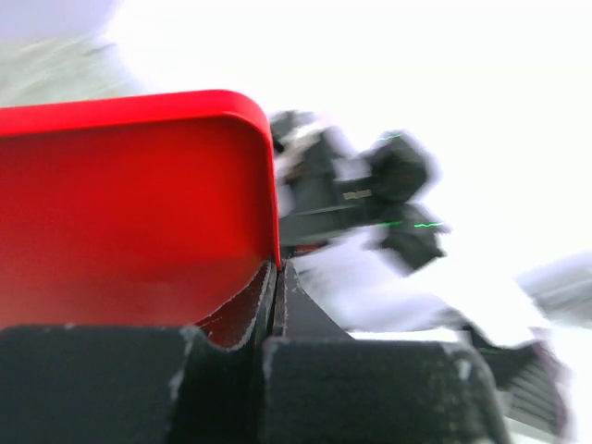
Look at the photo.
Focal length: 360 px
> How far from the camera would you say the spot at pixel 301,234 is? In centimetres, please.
around 29.6 cm
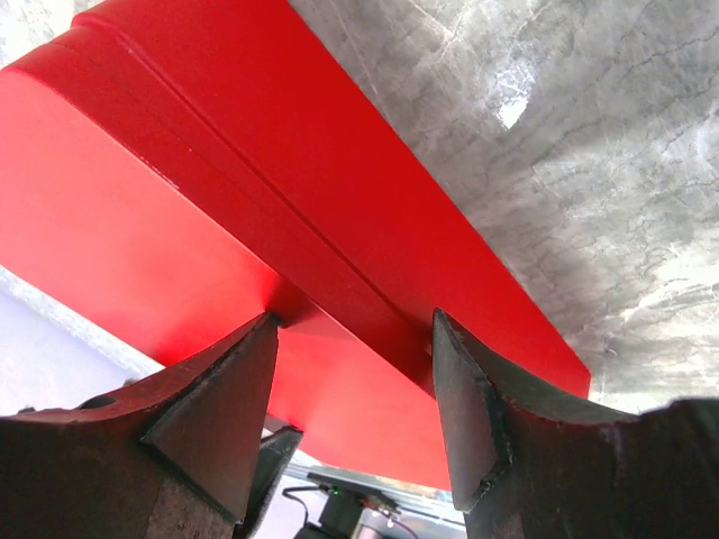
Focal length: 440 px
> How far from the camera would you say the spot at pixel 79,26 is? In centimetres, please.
around 10.3 cm
